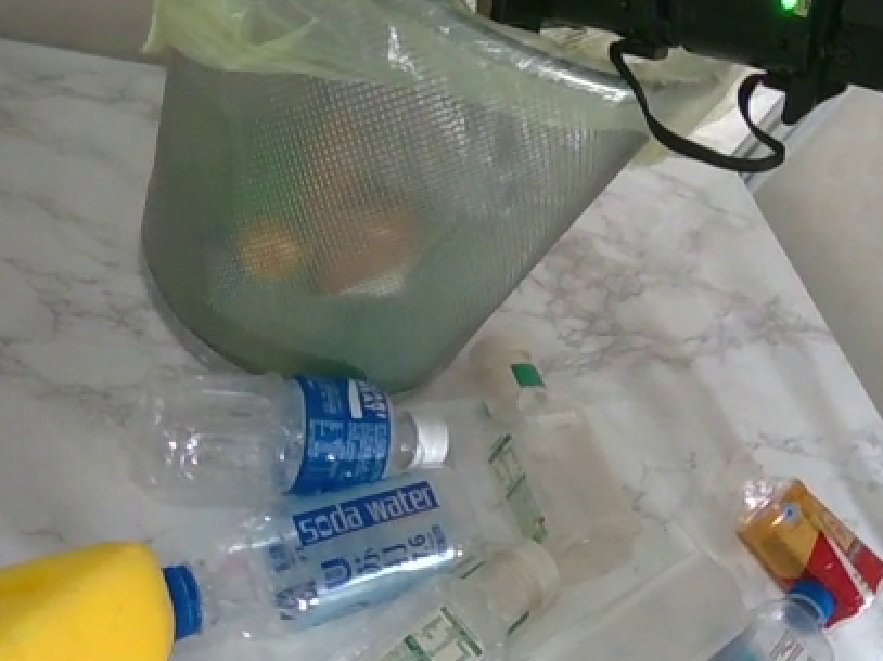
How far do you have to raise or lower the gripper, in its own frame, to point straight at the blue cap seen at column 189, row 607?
21.5 centimetres down

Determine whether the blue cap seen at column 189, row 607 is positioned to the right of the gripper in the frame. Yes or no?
no

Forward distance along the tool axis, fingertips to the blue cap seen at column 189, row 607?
18.9 centimetres

